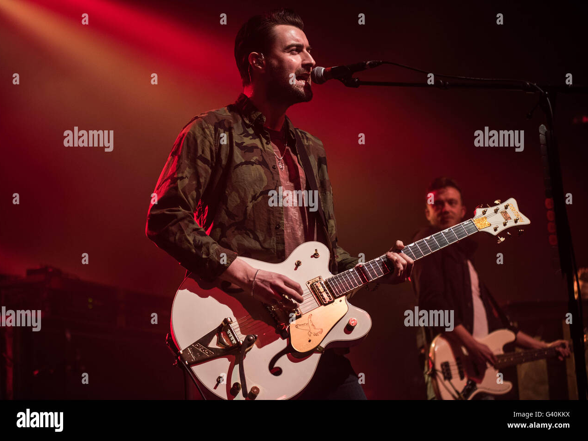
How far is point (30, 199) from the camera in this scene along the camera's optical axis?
377 centimetres

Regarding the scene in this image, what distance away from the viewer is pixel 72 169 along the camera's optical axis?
383 cm

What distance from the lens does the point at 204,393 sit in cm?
232

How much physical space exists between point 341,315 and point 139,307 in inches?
84.5

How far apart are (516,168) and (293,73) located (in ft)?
9.90

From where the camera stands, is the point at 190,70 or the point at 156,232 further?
the point at 190,70

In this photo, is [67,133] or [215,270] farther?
[67,133]

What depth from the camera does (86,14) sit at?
4.04m

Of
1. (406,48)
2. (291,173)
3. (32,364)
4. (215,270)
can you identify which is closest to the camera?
(215,270)

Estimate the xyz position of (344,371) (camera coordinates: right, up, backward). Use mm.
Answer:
(254, -760, -2612)

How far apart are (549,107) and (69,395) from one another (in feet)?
12.1

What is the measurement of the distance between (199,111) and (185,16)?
0.71m

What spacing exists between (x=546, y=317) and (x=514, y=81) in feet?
9.38

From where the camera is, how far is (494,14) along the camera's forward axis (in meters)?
4.36

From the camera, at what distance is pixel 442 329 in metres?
4.25

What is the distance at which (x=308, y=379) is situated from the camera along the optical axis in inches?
95.7

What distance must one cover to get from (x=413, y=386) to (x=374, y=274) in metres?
2.67

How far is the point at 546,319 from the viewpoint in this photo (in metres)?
4.68

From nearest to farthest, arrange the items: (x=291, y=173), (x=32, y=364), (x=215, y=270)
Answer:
(x=215, y=270)
(x=291, y=173)
(x=32, y=364)

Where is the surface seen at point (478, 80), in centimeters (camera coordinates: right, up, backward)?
(95, 72, -267)

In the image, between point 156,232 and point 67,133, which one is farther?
point 67,133

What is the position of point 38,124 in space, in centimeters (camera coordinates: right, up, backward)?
(-187, 70, -380)

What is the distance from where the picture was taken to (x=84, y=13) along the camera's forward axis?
4044 mm
